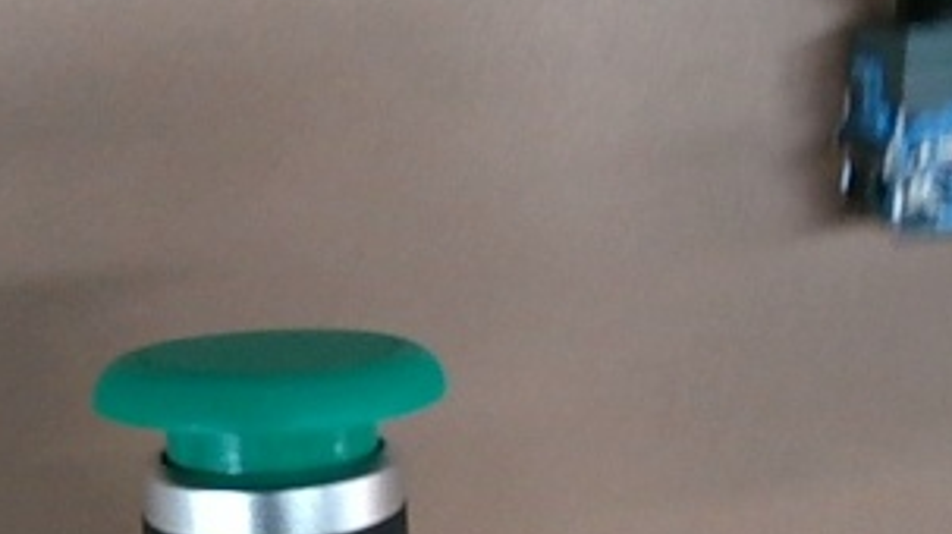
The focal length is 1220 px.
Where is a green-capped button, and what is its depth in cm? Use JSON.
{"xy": [287, 403], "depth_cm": 13.1}
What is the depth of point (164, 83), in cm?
25.1
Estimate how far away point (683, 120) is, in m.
0.25
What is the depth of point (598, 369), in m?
0.27
